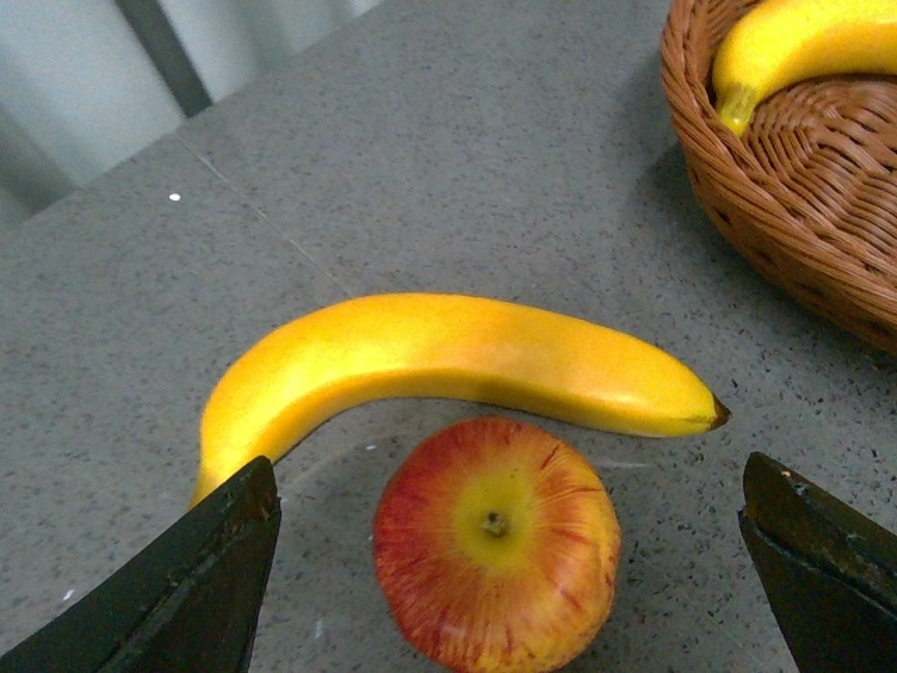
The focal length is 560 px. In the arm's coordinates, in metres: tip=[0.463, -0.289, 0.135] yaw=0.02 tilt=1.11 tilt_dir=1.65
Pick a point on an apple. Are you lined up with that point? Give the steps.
Apple: at (498, 543)
Where the gripper would land, going straight down: (501, 531)
Gap right in the picture ~ -0.001 m
Gap up in the picture ~ -0.003 m
Picture right, in the arm's axes = (cos(yaw), sin(yaw)) = (cos(0.02), sin(0.02)) = (1.000, 0.020)
Picture up, in the arm's axes = (-sin(yaw), cos(yaw)) = (-0.020, 1.000)
Move = gap right * picture right + gap up * picture up = -0.001 * (1.000, 0.020) + (-0.003) * (-0.020, 1.000) = (-0.001, -0.003) m
New position = tip + move = (0.463, -0.289) + (-0.001, -0.003) = (0.462, -0.292) m
Length of the move = sqrt((-0.001)**2 + (-0.003)**2) = 0.003 m
Lined up (within 0.02 m)? 0.003 < 0.02, so yes
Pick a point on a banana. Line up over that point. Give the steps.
Banana: at (450, 359)
Where the gripper would land, going straight down: (501, 531)
Gap right in the picture ~ -0.016 m
Gap up in the picture ~ 0.068 m
Picture right, in the arm's axes = (cos(yaw), sin(yaw)) = (cos(0.02), sin(0.02)) = (1.000, 0.020)
Picture up, in the arm's axes = (-sin(yaw), cos(yaw)) = (-0.020, 1.000)
Move = gap right * picture right + gap up * picture up = -0.016 * (1.000, 0.020) + 0.068 * (-0.020, 1.000) = (-0.017, 0.068) m
New position = tip + move = (0.463, -0.289) + (-0.017, 0.068) = (0.446, -0.221) m
Length of the move = sqrt((-0.017)**2 + 0.068**2) = 0.070 m
Already lined up (within 0.02 m)? 0.070 >= 0.02, so no
